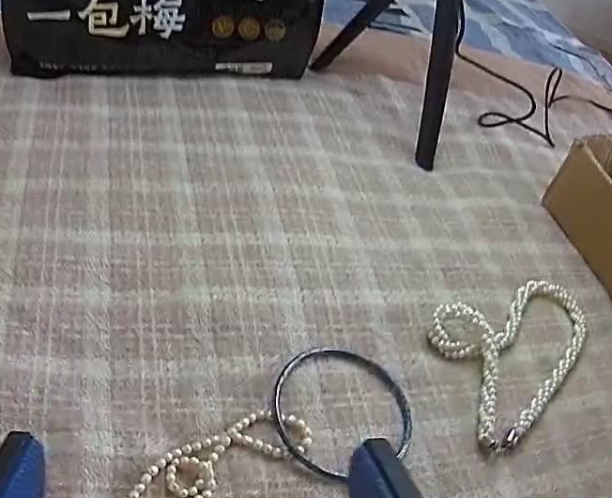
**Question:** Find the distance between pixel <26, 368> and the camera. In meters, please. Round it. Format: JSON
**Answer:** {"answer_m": 0.22}

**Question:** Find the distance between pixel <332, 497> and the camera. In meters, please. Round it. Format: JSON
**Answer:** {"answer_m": 0.23}

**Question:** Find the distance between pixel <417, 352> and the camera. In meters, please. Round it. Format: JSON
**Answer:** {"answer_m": 0.30}

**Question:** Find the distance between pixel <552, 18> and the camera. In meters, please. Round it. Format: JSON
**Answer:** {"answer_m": 0.92}

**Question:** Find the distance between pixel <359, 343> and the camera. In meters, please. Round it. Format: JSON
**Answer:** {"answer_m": 0.29}

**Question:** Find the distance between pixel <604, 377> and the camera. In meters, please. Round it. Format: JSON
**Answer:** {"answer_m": 0.33}

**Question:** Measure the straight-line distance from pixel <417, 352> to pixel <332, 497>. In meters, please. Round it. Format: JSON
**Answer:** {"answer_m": 0.10}

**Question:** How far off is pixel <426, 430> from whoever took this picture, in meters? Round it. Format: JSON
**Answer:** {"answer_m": 0.27}

